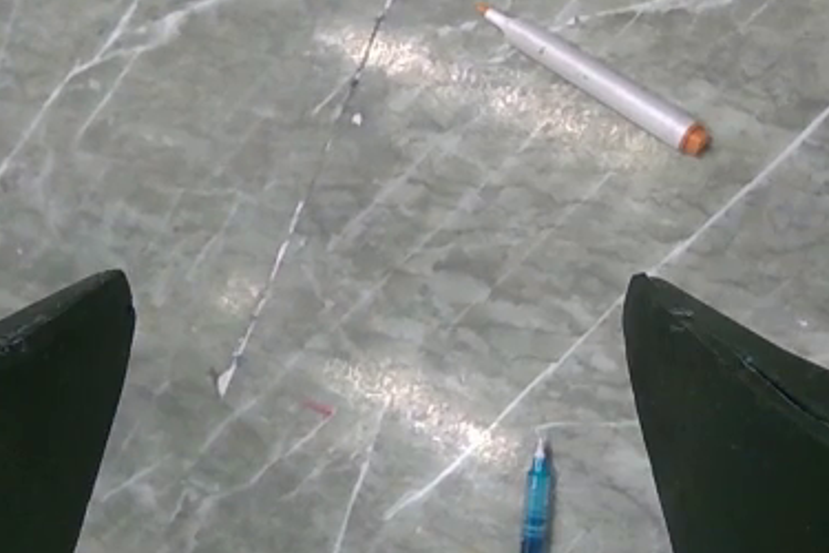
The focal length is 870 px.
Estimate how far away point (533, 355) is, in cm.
35.4
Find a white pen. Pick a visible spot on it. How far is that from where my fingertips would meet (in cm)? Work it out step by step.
Where the fingertips would meet: pixel (371, 295), depth: about 14.9 cm
White pen: pixel (644, 109), depth: about 34.1 cm
Forward = object depth - fingertip depth = 34.1 - 14.9 = 19.2 cm
Right of the fingertips: about 10.0 cm
Down from the fingertips: about -4.9 cm
Total distance = sqrt(forward^2 + right^2 + down^2) = sqrt(19.2^2 + 10.0^2 + (-4.9)^2) = 22.2 cm
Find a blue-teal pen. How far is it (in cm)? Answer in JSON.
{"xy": [542, 478], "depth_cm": 34.2}
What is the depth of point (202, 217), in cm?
42.5
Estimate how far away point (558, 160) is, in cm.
35.9
